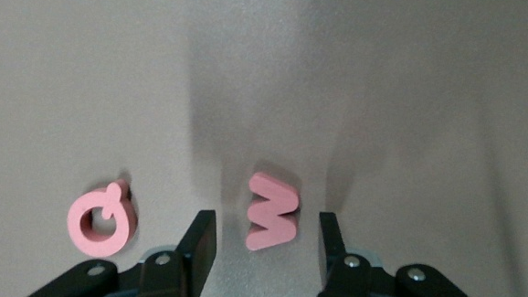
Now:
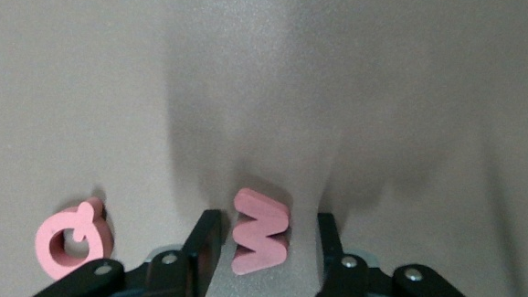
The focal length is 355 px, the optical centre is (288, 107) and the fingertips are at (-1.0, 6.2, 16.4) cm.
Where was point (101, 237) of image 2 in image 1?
[127, 215]
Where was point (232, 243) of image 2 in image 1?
[246, 222]
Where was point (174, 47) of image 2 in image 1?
[196, 44]
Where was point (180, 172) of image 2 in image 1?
[199, 157]
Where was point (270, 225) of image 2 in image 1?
[281, 205]
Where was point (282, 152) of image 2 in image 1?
[293, 139]
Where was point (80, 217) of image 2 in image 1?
[109, 197]
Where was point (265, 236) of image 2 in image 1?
[277, 215]
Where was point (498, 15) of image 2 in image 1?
[489, 18]
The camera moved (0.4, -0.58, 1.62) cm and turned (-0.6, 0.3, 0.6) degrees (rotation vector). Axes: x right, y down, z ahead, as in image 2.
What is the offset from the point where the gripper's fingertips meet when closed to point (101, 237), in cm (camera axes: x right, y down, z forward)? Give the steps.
Same point in image 1: (127, 215)
Lens distortion: small
Without the rotation = (127, 215) rotated by (0.6, -0.3, -0.6) degrees = (126, 213)
Parallax in x = 126 - 101 = 25 px
Pixels from centre = 126 - 288 = -162 px
Depth = (focal length * move right - pixels from centre * move ahead) / parallax = (355 * 0.4 - (-162) * 1.62) / 25 = (142 - (-262.44)) / 25 = 404.44 / 25 = 16.2 cm
Right of the camera = (x - centre x) * depth / focal length = (101 - 288) * 16.2 / 355 = -8.5 cm
Down from the camera = (y - centre y) * depth / focal length = (237 - 107) * 16.2 / 355 = 5.9 cm
Offset = (right, down, depth) - fingertips = (-8.5, 5.9, 16.2) - (-1.0, 6.2, 16.4) = (-7.5, -0.3, -0.2) cm
Between the fingers? no
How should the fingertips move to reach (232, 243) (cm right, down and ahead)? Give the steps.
Same point in image 1: (246, 222)
Lens distortion: small
Without the rotation = (246, 222) rotated by (0.6, -0.3, -0.6) degrees = (245, 218)
Parallax in y = 218 - 243 = -25 px
Pixels from centre = 218 - 107 = 111 px
Depth = (focal length * move down - pixels from centre * move ahead) / parallax = (355 * (-0.58) - 111 * 1.62) / (-25) = (-205.9 - 179.82) / (-25) = -385.72 / (-25) = 15.4 cm
Right of the camera = (x - centre x) * depth / focal length = (232 - 288) * 15.4 / 355 = -2.4 cm
Down from the camera = (y - centre y) * depth / focal length = (243 - 107) * 15.4 / 355 = 5.9 cm
Offset = (right, down, depth) - fingertips = (-2.4, 5.9, 15.4) - (-1.0, 6.2, 16.4) = (-1.4, -0.3, -1.0) cm
Between the fingers? yes
